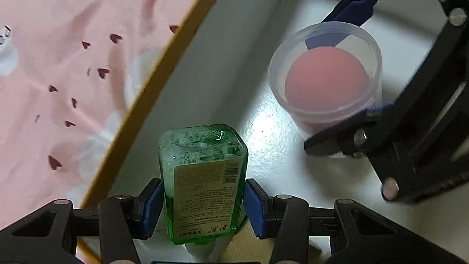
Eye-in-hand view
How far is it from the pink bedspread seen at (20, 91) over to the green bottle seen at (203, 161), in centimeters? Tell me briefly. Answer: Roughly 34.3 centimetres.
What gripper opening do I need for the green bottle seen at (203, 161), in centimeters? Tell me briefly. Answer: Something like 3.8 centimetres.
